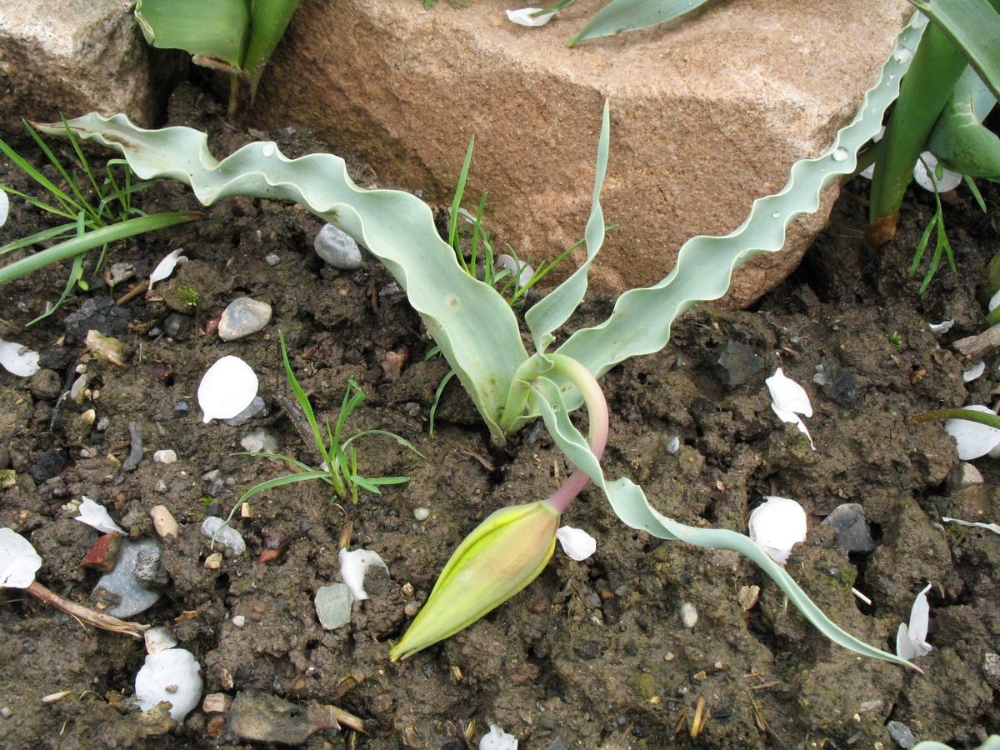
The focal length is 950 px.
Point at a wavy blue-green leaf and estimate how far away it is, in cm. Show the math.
Location: (359, 217)
Edges: (95, 113), (523, 345)
Span in the image = sqrt((523 - 95)^2 + (345 - 113)^2) = 487 px
Actual span ≈ 14.6 cm
Depth = focal length * actual span / span in the image = 950 * 14.6 / 487 = 28.5 cm
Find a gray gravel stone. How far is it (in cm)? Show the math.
Location: (128, 579)
Edges: (119, 616), (144, 539)
Span in the image = sqrt((144 - 119)^2 + (616 - 539)^2) = 81 px
Actual span ≈ 2.3 cm
Depth = focal length * actual span / span in the image = 950 * 2.3 / 81 = 27.0 cm
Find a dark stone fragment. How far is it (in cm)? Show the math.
Location: (97, 320)
Edges: (66, 326), (130, 314)
Span in the image = sqrt((130 - 66)^2 + (326 - 314)^2) = 65 px
Actual span ≈ 2.2 cm
Depth = focal length * actual span / span in the image = 950 * 2.2 / 65 = 32.2 cm
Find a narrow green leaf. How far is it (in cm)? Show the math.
Location: (578, 279)
Edges: (542, 353), (608, 103)
Span in the image = sqrt((608 - 542)^2 + (353 - 103)^2) = 259 px
Actual span ≈ 7.6 cm
Depth = focal length * actual span / span in the image = 950 * 7.6 / 259 = 27.9 cm
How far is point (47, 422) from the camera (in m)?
0.301
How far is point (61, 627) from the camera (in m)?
0.263
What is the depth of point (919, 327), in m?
0.340
